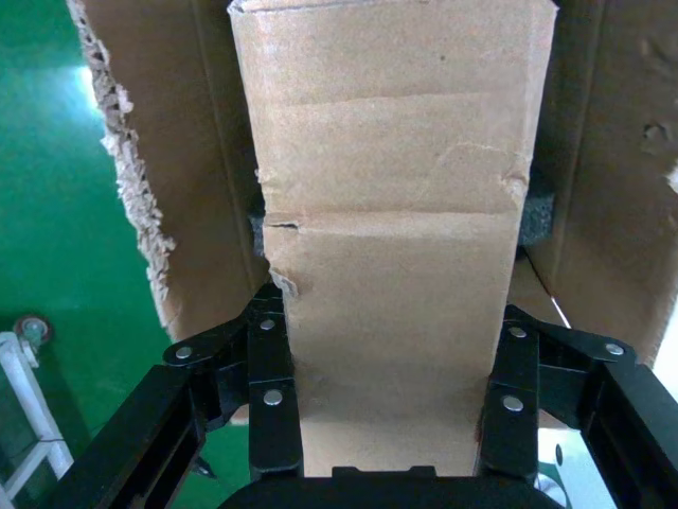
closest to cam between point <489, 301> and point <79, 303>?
point <489, 301>
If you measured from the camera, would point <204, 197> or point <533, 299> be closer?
point <204, 197>
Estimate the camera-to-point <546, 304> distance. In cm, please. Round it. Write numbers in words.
thirty-nine centimetres
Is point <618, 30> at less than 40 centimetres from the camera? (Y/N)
Y
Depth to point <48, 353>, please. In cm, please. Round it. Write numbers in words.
one hundred fifty-eight centimetres
